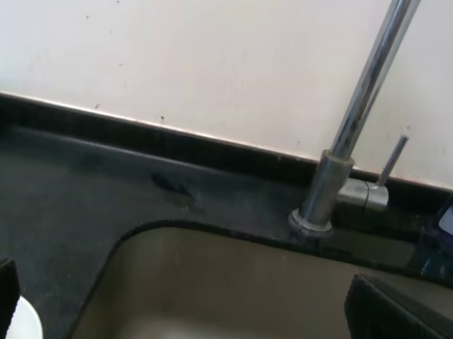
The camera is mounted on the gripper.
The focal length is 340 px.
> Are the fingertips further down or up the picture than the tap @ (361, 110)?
Down.
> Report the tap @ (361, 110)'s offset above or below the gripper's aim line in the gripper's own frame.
Down by 3.8cm.
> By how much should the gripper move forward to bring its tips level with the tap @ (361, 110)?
26.5cm.
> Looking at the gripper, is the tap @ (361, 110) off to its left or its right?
Right.
